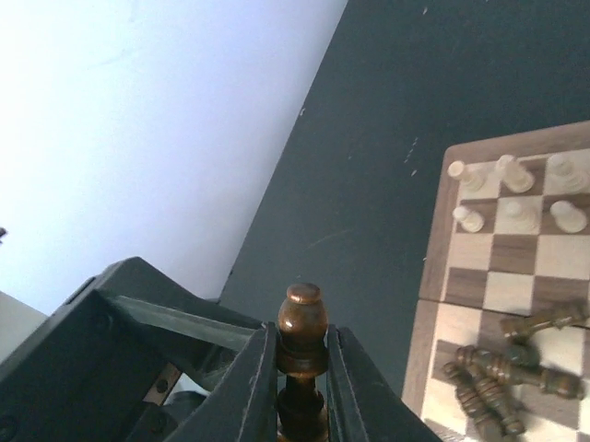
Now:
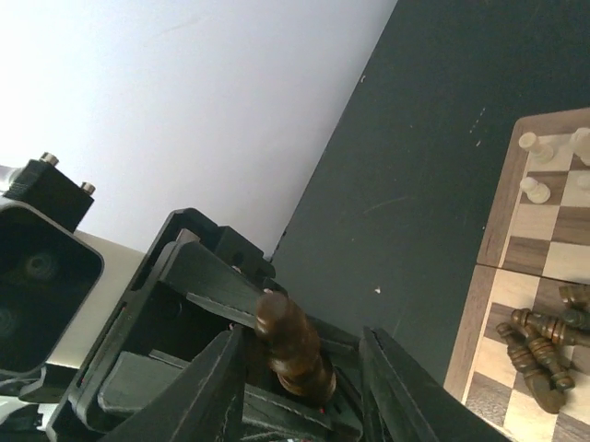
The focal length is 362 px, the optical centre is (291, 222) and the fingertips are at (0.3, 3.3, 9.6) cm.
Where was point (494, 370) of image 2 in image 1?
[445, 416]
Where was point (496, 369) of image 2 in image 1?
[446, 415]
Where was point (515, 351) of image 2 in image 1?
[464, 394]
